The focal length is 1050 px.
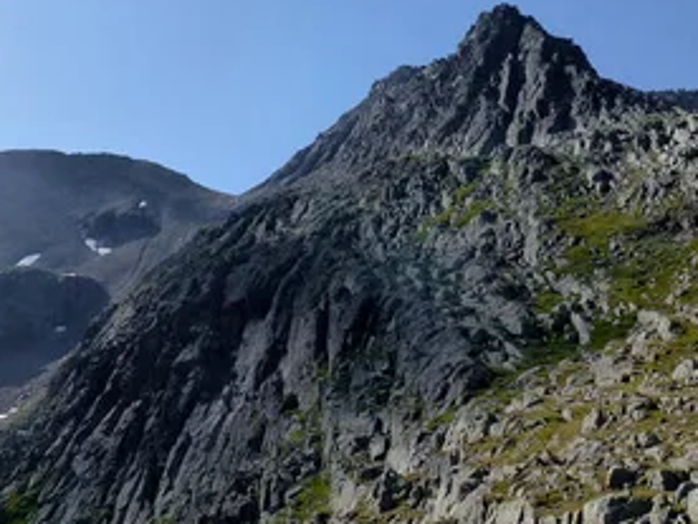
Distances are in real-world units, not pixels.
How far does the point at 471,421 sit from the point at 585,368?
944 cm

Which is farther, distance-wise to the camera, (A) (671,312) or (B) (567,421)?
(A) (671,312)

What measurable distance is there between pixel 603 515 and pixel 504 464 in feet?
50.5

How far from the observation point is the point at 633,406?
6379cm

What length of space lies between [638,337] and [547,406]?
34.7ft

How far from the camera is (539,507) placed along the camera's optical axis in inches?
2160

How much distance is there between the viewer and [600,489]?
5418cm

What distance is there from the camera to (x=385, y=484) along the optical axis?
76.5m

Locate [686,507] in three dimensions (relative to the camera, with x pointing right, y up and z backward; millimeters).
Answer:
(14446, -10481, -48378)

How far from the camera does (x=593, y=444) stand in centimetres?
6072

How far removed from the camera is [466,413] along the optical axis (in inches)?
3116

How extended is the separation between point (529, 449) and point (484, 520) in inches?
316

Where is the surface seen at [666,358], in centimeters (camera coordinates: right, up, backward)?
(2055, -611, -7210)

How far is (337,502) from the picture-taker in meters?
81.6

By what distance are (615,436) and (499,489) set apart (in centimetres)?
700

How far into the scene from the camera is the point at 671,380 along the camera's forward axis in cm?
6612

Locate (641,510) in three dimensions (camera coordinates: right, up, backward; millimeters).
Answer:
(12997, -11036, -50168)

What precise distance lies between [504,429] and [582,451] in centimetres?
1275

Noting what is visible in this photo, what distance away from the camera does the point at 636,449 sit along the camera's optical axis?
189ft
